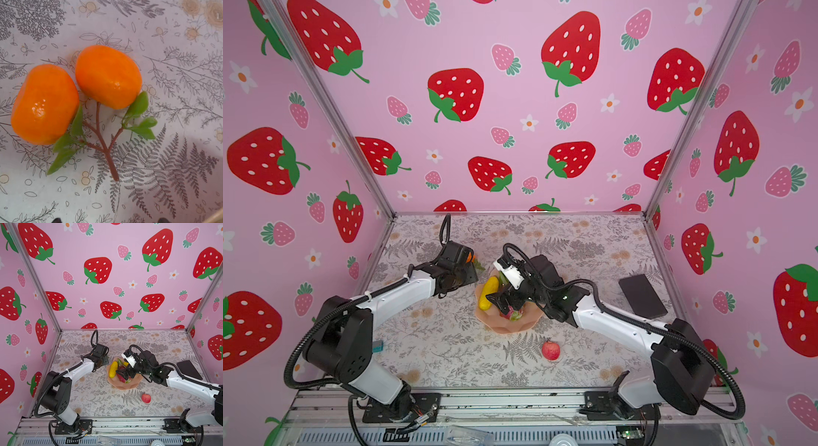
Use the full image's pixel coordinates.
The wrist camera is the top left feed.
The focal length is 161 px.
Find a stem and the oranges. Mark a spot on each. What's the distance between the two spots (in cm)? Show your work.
Stem: at (108, 153), depth ≈ 15.9 cm
Oranges: at (47, 102), depth ≈ 11.7 cm
Difference across the image ≈ 5.9 cm
Depth difference = 15.9 - 11.7 = 4.2 cm
Straight-line distance = √(difference across the image² + depth difference²) = √(5.9² + 4.2²) = 7.2 cm
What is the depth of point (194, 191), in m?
0.19
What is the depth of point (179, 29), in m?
0.21
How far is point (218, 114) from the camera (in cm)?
20.9
